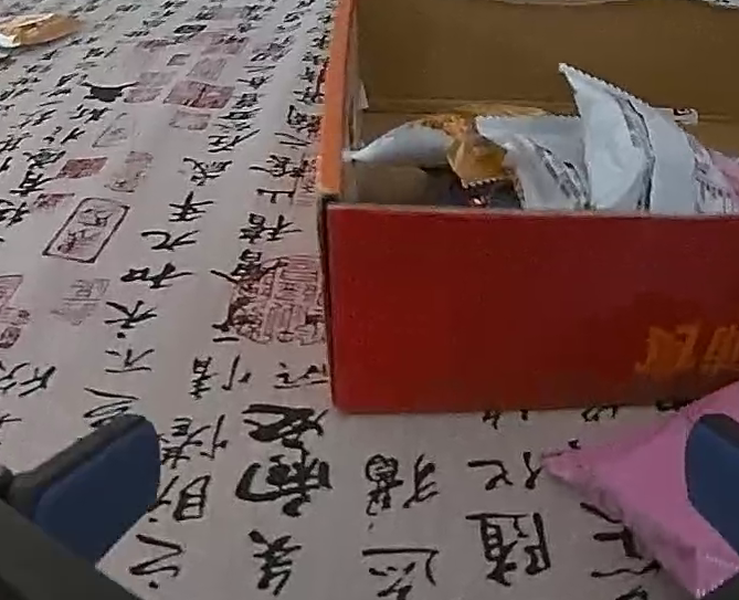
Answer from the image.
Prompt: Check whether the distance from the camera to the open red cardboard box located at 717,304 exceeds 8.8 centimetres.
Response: yes

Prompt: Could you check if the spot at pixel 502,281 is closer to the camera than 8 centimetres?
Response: no

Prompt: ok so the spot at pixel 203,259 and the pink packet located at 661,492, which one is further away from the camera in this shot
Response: It would be the spot at pixel 203,259.

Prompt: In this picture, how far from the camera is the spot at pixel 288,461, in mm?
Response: Somewhere near 225 millimetres.

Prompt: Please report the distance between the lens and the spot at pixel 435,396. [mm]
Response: Somewhere near 235 millimetres.

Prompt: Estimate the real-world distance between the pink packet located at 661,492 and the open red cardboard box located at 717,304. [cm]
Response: Just about 6.2 centimetres.

